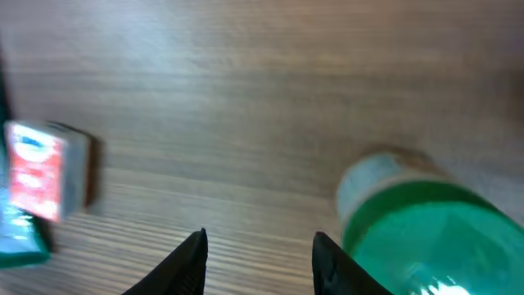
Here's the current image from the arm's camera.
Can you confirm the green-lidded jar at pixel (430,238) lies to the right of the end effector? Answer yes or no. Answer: yes
